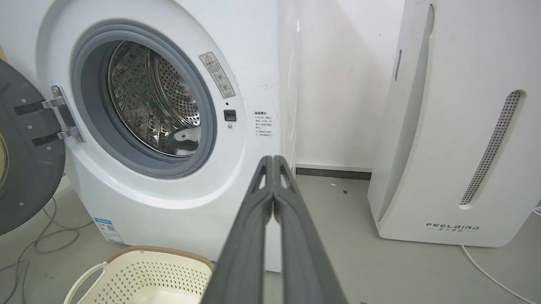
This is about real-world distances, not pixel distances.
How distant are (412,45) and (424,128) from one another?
0.193 meters

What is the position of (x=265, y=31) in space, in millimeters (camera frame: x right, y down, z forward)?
(-5, -173, 303)

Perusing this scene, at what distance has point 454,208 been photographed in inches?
21.78

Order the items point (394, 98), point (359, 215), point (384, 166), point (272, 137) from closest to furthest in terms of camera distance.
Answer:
1. point (272, 137)
2. point (394, 98)
3. point (384, 166)
4. point (359, 215)

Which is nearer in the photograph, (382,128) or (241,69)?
(241,69)

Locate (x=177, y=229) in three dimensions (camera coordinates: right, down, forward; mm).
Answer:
(-253, 222, 576)

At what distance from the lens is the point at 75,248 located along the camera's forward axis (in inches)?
28.18

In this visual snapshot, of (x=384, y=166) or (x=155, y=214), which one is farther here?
(x=384, y=166)

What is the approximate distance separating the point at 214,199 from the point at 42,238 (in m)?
0.819

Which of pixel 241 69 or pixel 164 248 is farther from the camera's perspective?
pixel 164 248

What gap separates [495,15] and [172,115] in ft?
2.627

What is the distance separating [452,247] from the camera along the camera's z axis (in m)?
0.637

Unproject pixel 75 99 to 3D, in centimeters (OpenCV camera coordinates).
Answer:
(-43.9, -11.3, 45.7)

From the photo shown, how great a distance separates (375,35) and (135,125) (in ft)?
2.715

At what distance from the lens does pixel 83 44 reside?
39.1cm

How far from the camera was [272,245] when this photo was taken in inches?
19.78

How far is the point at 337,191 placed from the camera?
90.6 centimetres

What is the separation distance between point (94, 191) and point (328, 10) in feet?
3.017

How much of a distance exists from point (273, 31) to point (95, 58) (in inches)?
15.77

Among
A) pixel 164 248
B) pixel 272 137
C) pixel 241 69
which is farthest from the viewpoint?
pixel 164 248

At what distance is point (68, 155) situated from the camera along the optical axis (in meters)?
0.524

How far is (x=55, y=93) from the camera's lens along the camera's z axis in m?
0.456

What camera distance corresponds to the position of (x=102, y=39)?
37.8cm
